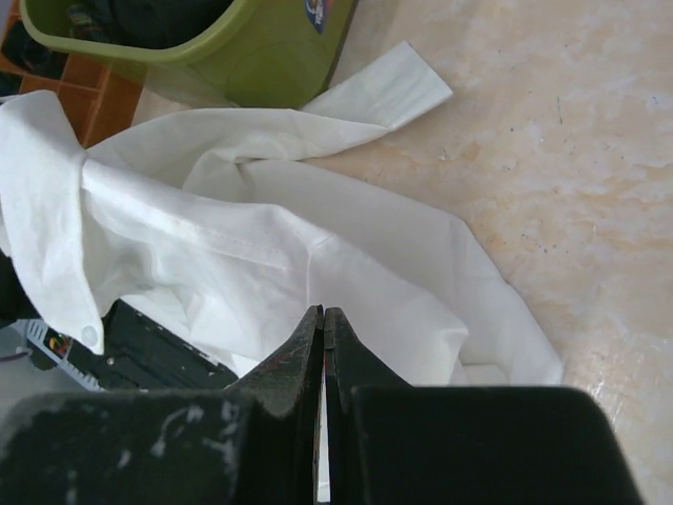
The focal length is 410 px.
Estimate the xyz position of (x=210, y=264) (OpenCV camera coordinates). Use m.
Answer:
(-0.054, 0.004, 0.177)

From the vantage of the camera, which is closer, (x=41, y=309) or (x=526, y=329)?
(x=41, y=309)

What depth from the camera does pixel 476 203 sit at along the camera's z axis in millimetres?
361

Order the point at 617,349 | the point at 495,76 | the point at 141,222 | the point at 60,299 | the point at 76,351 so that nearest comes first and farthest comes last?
the point at 141,222 → the point at 60,299 → the point at 617,349 → the point at 495,76 → the point at 76,351

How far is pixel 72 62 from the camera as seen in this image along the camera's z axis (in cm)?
53.6

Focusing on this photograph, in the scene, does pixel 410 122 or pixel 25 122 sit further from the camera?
pixel 410 122

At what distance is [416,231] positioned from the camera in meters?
0.378

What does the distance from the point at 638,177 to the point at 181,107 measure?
1.596ft

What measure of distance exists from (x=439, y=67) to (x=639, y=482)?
374 millimetres

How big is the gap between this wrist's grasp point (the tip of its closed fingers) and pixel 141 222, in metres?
0.097

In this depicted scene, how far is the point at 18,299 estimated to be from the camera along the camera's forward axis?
463 mm

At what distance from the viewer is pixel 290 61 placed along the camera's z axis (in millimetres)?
353

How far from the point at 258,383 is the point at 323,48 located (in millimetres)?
375

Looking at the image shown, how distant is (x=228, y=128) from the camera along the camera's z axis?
39.4cm

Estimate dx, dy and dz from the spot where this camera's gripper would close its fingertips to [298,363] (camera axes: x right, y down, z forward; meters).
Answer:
(-0.005, 0.003, -0.059)

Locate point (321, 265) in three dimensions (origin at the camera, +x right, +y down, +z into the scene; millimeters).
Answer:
(-7, 4, 183)

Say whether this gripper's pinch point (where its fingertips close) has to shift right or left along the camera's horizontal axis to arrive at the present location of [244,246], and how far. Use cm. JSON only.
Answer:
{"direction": "left", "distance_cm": 3.5}

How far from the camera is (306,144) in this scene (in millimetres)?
408

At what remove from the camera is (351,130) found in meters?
0.387

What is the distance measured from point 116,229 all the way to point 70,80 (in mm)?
477

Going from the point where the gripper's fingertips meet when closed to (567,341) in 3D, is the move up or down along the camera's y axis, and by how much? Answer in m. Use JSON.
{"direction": "down", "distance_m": 0.047}

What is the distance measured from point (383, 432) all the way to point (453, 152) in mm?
373

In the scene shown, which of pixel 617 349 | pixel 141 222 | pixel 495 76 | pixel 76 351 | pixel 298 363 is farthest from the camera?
pixel 76 351

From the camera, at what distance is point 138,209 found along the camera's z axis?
180 millimetres

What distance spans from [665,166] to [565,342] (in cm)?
15.3

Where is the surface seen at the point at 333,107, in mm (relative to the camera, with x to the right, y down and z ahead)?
(-3, -153, 426)

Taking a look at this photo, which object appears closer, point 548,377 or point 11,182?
point 11,182
